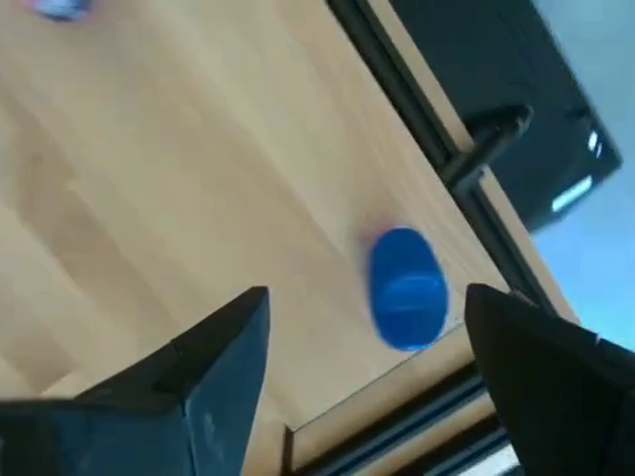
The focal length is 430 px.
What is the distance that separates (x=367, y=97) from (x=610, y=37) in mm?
1082

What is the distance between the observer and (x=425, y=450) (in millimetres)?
320

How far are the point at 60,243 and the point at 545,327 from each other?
1.145 feet

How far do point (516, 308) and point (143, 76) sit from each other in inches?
10.16

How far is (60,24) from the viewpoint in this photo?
259 mm

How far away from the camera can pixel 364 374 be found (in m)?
0.327

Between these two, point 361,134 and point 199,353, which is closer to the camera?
point 199,353

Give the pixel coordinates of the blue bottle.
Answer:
(408, 287)

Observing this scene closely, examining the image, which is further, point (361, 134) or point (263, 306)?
point (361, 134)

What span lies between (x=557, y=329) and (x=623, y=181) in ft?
4.094

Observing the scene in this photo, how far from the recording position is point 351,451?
326 mm

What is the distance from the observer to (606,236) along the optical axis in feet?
3.590

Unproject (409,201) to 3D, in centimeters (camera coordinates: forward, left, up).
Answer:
(28.7, -6.2, 2.4)

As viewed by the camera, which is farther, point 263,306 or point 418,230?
point 418,230

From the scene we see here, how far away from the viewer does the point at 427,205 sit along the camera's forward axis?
0.287m

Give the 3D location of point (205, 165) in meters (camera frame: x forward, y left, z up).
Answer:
(0.276, 0.071, 0.046)

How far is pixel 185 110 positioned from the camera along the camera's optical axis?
27.1 centimetres

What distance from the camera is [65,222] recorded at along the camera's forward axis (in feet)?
1.078
